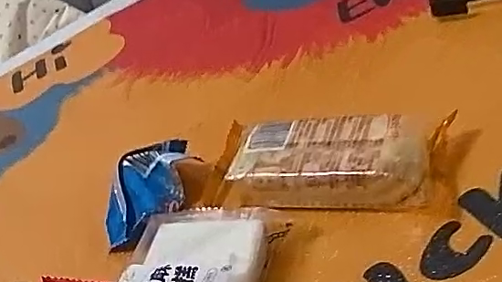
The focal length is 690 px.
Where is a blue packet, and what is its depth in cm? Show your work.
Pixel: (144, 189)
Endpoints: (110, 194), (184, 196)
Span in the image = √((184 - 110)² + (196 - 194)²) = 74 px
Physical span ≈ 3.3 cm
Depth = focal length × physical span / span in the image = 690 × 3.3 / 74 = 30.8 cm
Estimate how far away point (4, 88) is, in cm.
52.9
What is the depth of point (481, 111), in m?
0.28
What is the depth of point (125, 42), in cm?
49.7
